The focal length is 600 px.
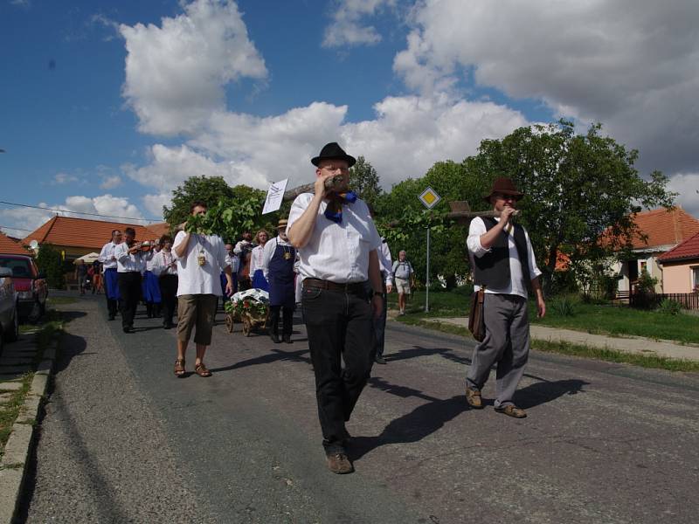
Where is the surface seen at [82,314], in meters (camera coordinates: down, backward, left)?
(1.34, -15.09, 6.75)

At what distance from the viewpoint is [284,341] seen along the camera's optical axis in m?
10.1

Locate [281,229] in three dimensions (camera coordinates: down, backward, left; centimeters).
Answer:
(-52, -952, 108)

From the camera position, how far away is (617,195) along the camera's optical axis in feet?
88.4

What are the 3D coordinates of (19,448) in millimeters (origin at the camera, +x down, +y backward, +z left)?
(1270, -4062, 2246)

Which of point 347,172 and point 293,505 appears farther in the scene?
point 347,172

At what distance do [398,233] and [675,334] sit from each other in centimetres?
709

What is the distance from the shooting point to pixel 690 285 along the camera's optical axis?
1127 inches

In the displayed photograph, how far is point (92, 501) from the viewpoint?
340cm

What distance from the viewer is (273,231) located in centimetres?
1188

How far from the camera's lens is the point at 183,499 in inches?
134

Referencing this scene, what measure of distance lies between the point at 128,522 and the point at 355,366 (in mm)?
1616

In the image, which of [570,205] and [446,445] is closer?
[446,445]

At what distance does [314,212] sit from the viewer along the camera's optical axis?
153 inches

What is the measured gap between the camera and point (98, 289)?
3375 centimetres

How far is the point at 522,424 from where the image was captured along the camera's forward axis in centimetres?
483

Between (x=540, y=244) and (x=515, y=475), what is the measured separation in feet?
82.9

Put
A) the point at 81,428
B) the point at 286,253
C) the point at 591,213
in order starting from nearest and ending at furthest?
the point at 81,428 → the point at 286,253 → the point at 591,213

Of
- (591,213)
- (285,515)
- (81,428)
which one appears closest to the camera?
(285,515)

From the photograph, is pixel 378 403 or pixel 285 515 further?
pixel 378 403

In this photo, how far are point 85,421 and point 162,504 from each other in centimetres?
209

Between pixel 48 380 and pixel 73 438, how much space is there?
2278mm

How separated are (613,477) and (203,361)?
5292 mm
